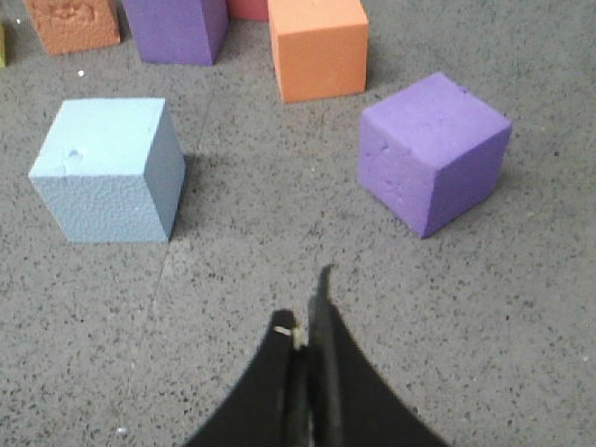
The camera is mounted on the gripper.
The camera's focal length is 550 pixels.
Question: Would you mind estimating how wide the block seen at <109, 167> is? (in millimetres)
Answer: I'd put it at 91 millimeters.

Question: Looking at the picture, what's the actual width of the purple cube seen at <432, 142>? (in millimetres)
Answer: My estimate is 86 millimeters.

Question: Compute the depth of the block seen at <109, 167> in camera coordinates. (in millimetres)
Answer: About 285 millimeters from the camera.

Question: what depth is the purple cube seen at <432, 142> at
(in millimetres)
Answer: Somewhere near 285 millimeters.

